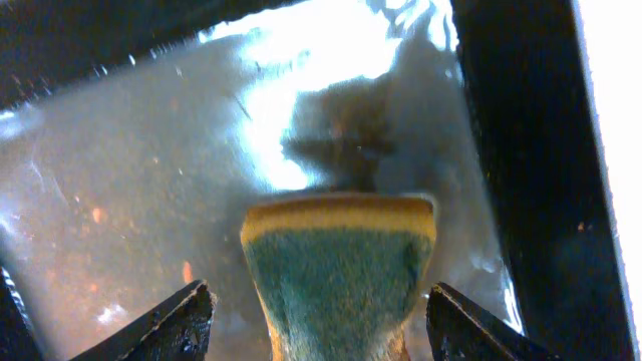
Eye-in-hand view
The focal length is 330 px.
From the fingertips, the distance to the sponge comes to 2.5 cm.
